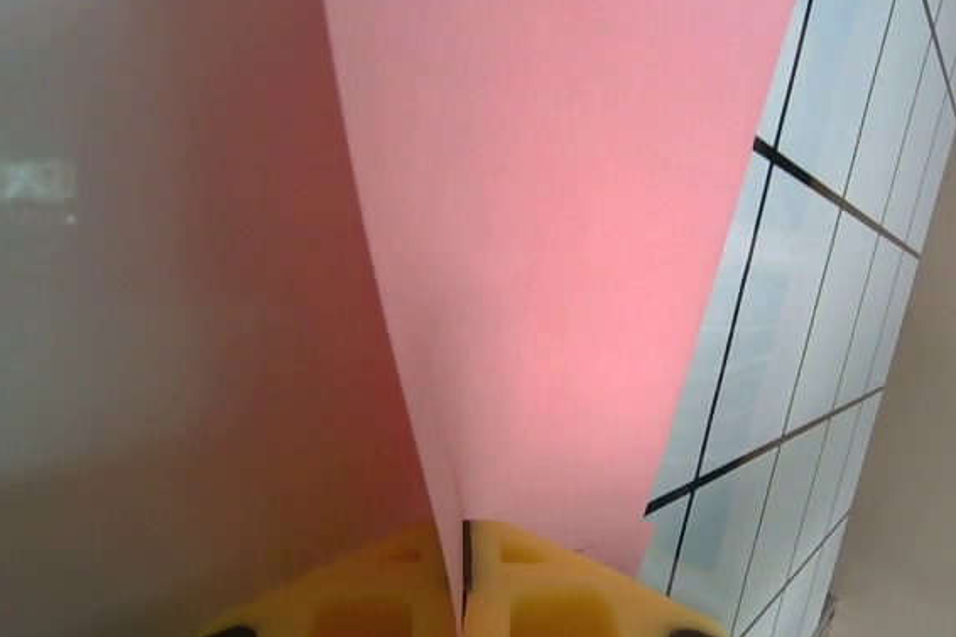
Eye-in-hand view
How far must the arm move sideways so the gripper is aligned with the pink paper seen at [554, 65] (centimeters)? 1.4 to the right
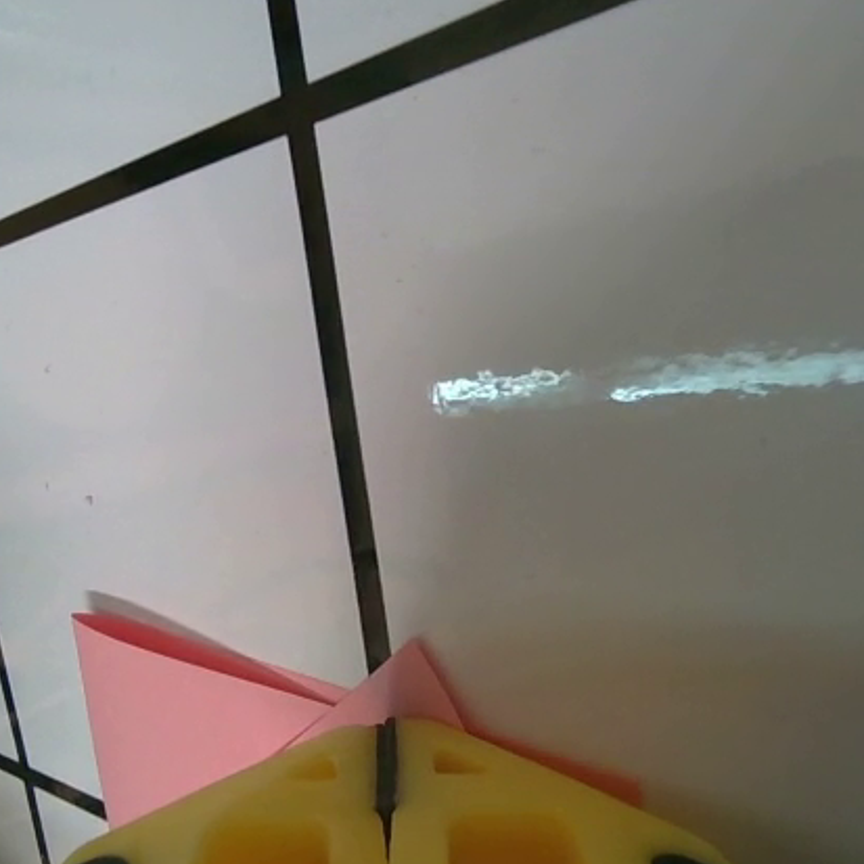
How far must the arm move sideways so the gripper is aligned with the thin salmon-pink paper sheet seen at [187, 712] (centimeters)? 2.9 to the left
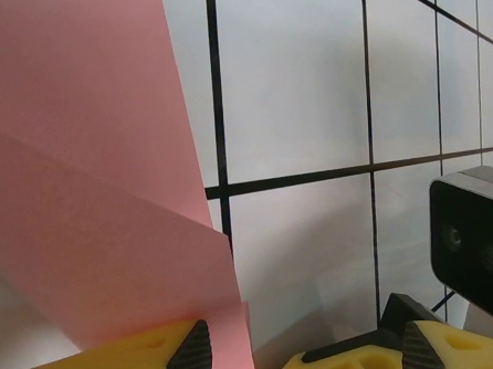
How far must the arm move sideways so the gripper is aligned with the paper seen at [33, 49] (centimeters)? 5.7 to the left
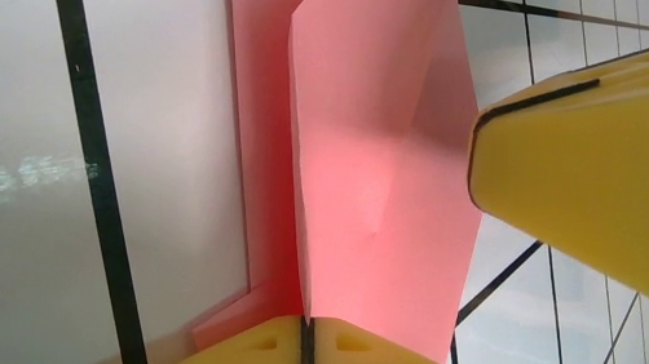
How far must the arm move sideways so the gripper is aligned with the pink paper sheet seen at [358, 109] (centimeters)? 1.2 to the right
